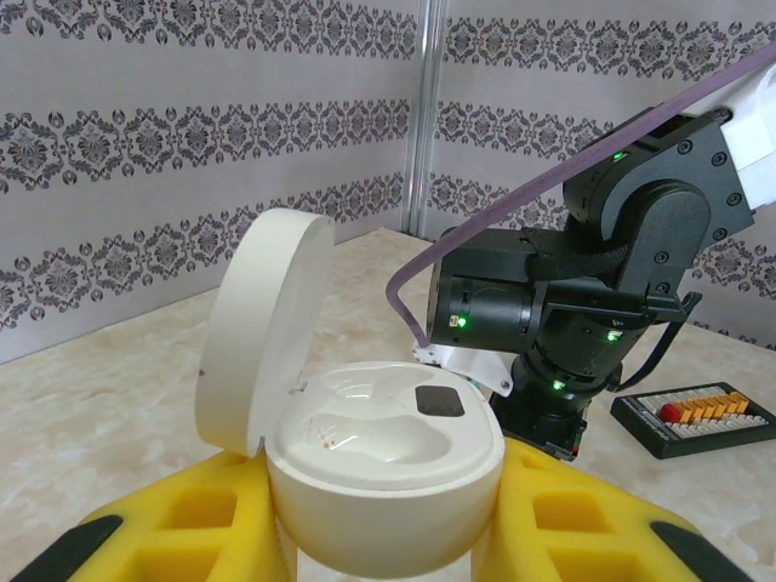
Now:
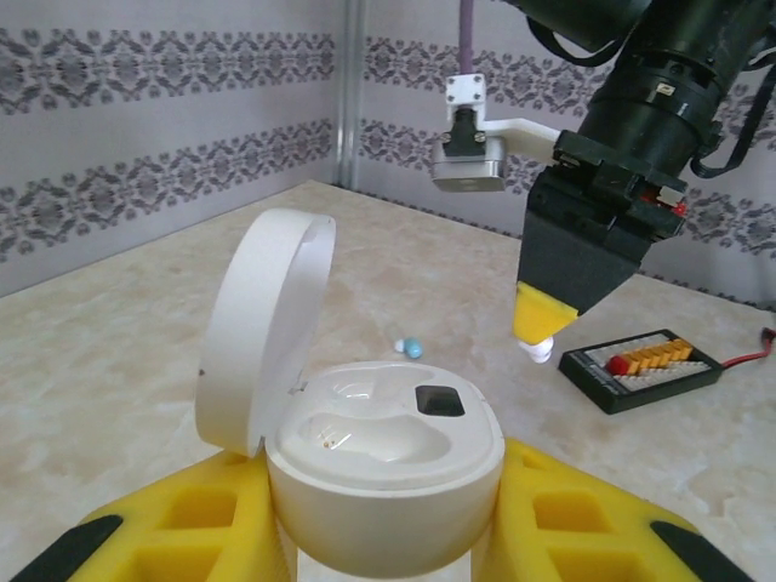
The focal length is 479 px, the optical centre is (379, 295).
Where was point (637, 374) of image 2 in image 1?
[689, 422]
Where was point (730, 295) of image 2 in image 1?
out of view
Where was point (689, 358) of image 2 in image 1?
[746, 411]
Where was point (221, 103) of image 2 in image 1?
[309, 161]
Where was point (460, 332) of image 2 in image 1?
hidden
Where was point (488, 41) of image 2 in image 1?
[551, 106]
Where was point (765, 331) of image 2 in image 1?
out of view
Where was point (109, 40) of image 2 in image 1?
[226, 113]
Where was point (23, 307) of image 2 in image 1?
[142, 329]
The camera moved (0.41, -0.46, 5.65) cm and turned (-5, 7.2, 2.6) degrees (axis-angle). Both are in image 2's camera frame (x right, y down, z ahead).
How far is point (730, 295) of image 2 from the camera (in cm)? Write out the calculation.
In image 1: out of view, so can't triangulate
Depth ≈ 67.2 cm
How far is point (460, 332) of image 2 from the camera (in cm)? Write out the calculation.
In image 1: hidden, so can't triangulate
Depth ≈ 49.0 cm
